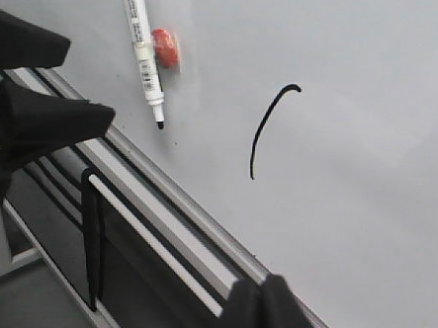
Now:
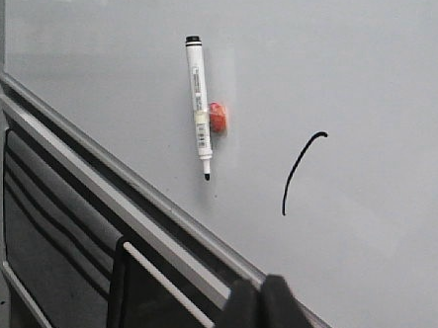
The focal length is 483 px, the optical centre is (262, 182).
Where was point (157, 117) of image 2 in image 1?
[100, 37]
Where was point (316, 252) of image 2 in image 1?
[291, 226]
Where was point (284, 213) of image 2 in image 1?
[252, 177]
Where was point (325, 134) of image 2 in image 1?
[298, 88]
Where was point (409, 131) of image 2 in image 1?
[409, 99]
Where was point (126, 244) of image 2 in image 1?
[91, 177]
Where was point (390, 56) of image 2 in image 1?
out of view
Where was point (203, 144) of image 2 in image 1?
[149, 86]
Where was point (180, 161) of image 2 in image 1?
[132, 96]
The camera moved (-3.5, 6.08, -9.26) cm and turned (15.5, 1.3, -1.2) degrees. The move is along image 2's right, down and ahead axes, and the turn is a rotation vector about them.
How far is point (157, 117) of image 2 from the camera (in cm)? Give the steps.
In image 1: (100, 37)
Lens distortion: small
With the camera's turn undone = (100, 37) rotated by (-15.5, -1.3, 1.2) degrees = (97, 168)
Disparity in x = 97 - 157 = -60 px
Pixels from centre = 97 - 262 = -165 px
Depth = (focal length × move right - pixels from centre × move ahead) / disparity = (483 × (-3.5) - (-165) × (-9.26)) / (-60) = (-1690.5 - 1527.9) / (-60) = -3218.4 / (-60) = 53.6 cm
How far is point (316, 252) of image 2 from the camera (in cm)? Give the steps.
In image 1: (291, 226)
Lens distortion: small
With the camera's turn undone = (291, 226) rotated by (-15.5, -1.3, 1.2) degrees = (279, 365)
Disparity in y = 365 - 252 = 113 px
Pixels from centre = 365 - 182 = 183 px
Depth = (focal length × move down - pixels from centre × move ahead) / disparity = (483 × 6.08 - 183 × (-9.26)) / 113 = (2936.64 - (-1694.58)) / 113 = 4631.22 / 113 = 41.0 cm
